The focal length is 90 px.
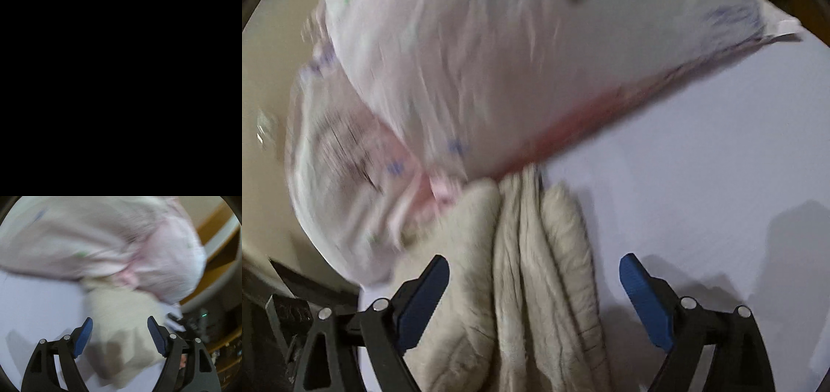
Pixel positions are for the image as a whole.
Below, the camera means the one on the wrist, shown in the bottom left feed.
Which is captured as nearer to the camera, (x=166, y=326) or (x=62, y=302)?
(x=62, y=302)

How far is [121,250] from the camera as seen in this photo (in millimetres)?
183

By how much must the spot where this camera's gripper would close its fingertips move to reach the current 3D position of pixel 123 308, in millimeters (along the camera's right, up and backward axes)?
(8, -4, -114)

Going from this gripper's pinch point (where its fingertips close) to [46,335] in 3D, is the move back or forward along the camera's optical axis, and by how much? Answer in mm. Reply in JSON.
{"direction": "back", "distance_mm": 24}

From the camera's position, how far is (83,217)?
3.65 inches

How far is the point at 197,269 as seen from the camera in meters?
0.254

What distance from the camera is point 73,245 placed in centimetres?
12.2

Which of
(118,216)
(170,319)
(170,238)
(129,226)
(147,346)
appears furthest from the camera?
(170,319)

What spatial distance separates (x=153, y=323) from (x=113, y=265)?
0.505 feet

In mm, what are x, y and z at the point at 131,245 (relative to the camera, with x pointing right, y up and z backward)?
(23, 108, -184)

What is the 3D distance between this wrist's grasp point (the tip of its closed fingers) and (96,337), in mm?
79

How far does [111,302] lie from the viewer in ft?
0.750

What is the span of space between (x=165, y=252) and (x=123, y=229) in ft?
0.418

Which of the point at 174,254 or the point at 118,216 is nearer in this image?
the point at 118,216

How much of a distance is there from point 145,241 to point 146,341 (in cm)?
27.1

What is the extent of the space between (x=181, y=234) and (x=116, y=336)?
1.016 ft

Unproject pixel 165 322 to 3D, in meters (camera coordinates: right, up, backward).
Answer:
(0.176, -0.114, -0.332)

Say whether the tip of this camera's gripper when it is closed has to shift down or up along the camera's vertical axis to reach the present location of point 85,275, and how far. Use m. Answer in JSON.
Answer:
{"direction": "up", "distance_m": 0.073}

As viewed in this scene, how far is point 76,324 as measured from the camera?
154mm

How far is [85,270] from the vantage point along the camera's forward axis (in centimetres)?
17.0

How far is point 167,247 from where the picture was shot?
19.4 centimetres

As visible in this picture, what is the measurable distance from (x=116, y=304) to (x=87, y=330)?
0.143 metres

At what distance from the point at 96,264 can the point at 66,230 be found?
0.092 m

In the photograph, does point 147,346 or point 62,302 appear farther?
point 147,346

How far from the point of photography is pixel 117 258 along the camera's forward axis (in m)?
0.197

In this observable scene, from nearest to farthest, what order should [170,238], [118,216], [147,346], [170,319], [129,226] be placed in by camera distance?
1. [118,216]
2. [129,226]
3. [170,238]
4. [147,346]
5. [170,319]

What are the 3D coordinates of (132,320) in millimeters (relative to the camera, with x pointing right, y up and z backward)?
(30, -73, -243)
